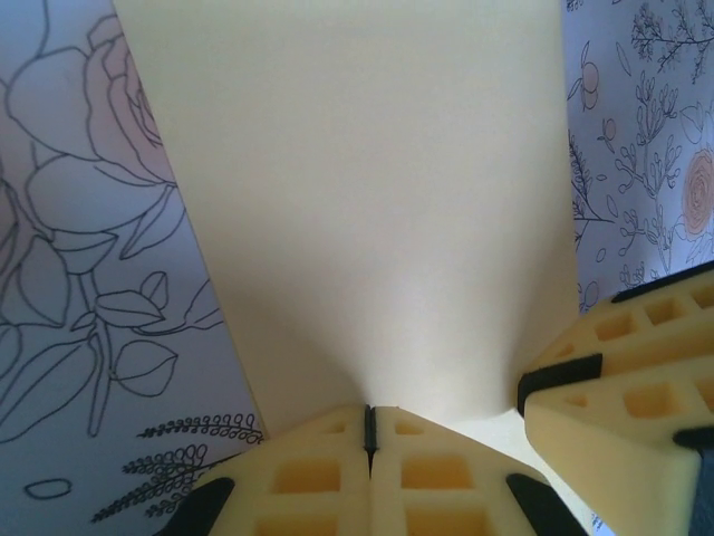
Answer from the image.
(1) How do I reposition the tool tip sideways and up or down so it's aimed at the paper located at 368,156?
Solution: 0.0 inches left, 2.1 inches up
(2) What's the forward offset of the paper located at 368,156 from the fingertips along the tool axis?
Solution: about 0.8 inches
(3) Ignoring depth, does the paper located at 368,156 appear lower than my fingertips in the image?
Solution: no
